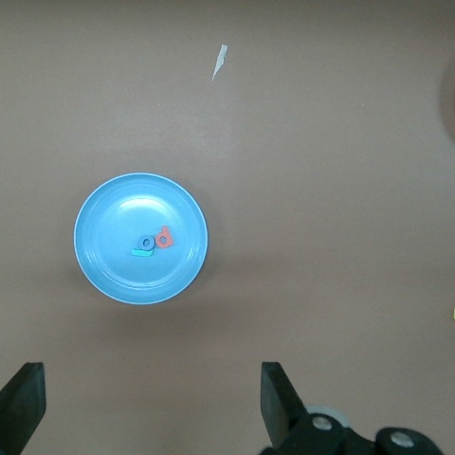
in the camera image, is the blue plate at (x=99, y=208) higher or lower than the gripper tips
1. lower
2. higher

2.

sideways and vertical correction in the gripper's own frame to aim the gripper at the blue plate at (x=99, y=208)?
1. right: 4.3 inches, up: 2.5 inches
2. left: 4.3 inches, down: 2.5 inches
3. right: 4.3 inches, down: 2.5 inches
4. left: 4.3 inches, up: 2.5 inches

4.

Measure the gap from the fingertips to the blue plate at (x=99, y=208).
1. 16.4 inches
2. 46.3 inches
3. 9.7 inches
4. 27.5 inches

1.

